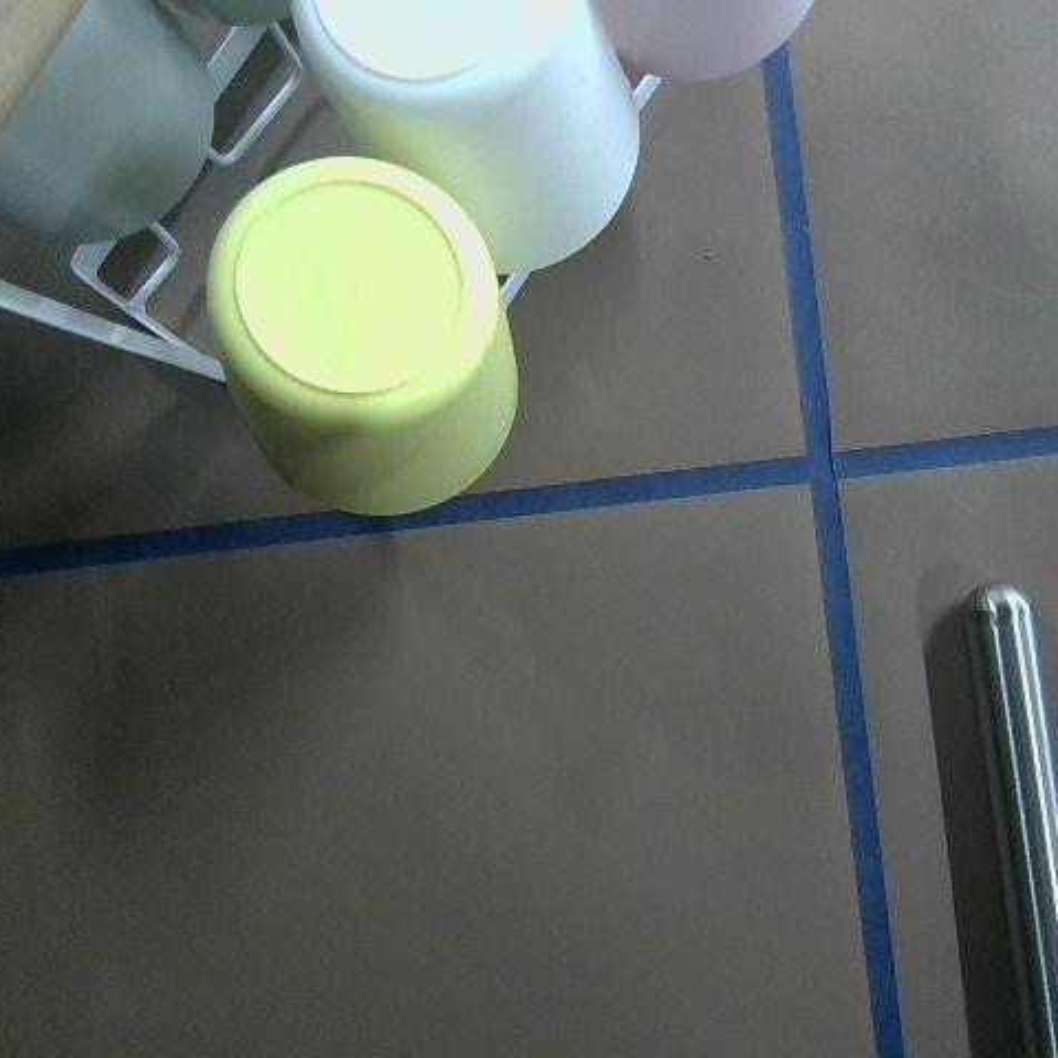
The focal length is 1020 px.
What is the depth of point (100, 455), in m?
0.361
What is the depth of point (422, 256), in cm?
20.7
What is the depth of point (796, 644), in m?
0.359
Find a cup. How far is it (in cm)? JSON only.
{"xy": [355, 309], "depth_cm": 20.5}
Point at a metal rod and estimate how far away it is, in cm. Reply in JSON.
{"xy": [1003, 616], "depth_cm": 34.2}
